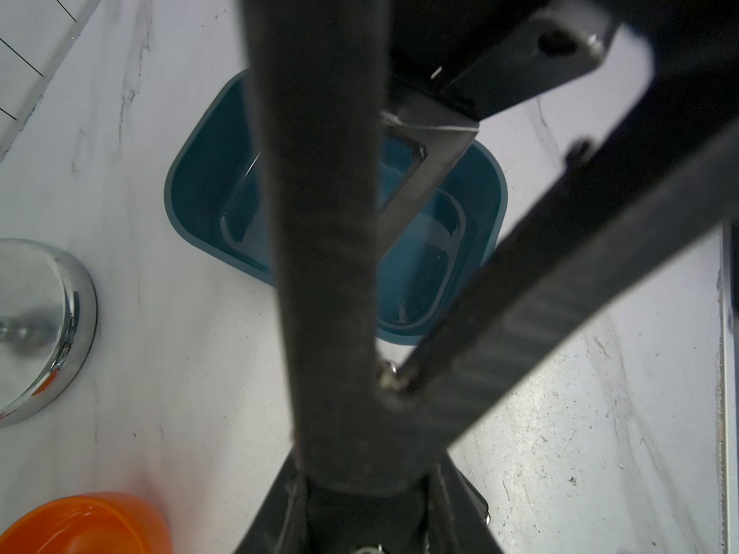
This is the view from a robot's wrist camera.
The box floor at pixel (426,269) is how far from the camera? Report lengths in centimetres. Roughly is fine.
Around 28 cm.
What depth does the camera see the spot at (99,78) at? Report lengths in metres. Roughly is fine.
Around 0.32 m.
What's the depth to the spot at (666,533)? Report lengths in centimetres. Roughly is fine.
Around 24 cm.
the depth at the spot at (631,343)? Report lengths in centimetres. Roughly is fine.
Around 27 cm.
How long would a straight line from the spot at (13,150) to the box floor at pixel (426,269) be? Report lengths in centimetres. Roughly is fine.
Around 41 cm.
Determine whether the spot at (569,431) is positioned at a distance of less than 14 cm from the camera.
Nope.
